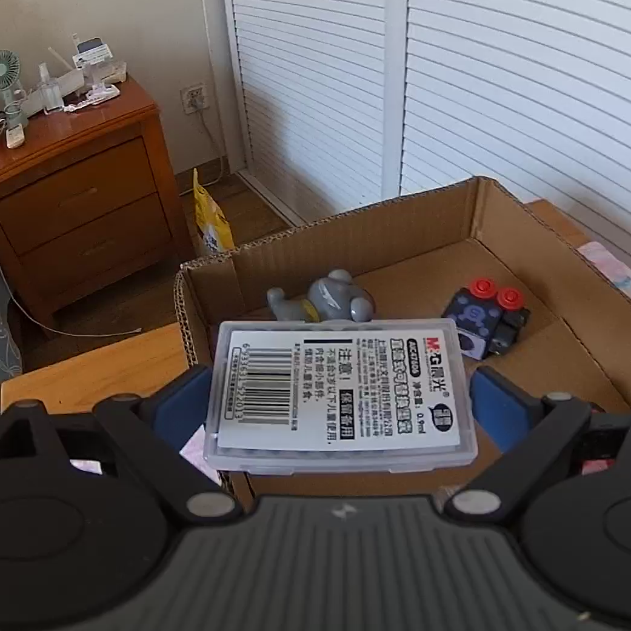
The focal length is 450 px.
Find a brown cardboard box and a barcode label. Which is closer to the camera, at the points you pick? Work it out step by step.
Brown cardboard box: pixel (585, 343), depth ≈ 28.5 cm
Barcode label: pixel (265, 373), depth ≈ 14.4 cm
Comparison: 14.4 < 28.5
Closer: barcode label
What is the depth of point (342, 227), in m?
0.321
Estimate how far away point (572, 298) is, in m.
0.289
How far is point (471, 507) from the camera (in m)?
0.058
